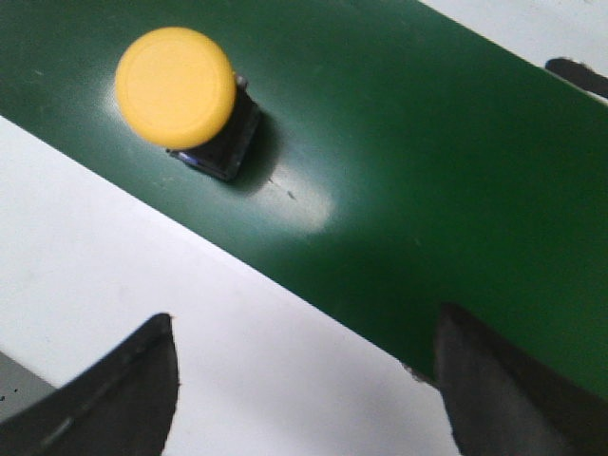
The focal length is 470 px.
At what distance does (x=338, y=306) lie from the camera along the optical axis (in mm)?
220

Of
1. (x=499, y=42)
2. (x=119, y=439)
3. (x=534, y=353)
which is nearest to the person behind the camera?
(x=119, y=439)

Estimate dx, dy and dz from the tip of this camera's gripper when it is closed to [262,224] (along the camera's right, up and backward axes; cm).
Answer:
(-2.1, 2.8, -10.7)

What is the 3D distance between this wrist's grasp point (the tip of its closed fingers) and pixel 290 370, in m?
0.181

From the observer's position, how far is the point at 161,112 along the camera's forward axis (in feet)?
0.480

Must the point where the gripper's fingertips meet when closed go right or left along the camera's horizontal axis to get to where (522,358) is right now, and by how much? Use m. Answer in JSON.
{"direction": "right", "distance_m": 0.037}

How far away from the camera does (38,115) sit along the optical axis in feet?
0.756

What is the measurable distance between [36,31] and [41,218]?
0.381 feet

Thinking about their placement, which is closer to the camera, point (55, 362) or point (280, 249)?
point (280, 249)

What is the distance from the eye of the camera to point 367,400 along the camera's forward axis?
28.3 cm

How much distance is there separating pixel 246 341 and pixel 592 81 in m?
0.239

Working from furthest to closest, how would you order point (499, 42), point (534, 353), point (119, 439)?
1. point (499, 42)
2. point (534, 353)
3. point (119, 439)

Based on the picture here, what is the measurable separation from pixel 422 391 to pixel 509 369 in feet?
0.715

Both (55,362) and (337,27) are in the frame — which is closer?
(337,27)

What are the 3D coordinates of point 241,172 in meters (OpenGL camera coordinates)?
(-0.028, 0.021, -0.225)

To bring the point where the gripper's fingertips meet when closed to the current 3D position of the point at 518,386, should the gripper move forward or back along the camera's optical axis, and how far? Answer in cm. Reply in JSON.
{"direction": "back", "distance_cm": 4.0}

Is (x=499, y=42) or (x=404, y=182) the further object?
(x=499, y=42)

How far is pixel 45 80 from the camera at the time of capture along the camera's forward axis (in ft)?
0.758

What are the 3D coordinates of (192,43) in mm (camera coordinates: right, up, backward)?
(-34, 54, -147)

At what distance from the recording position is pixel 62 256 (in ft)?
0.965

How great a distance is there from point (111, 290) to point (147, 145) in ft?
0.368

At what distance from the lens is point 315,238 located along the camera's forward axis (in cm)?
22.2

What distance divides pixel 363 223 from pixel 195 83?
107 millimetres

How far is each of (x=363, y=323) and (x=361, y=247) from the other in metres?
0.036

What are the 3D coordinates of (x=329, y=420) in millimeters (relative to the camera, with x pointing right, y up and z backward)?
(17, -122, -283)

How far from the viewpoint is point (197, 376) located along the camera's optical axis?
289mm

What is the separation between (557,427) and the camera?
65 mm
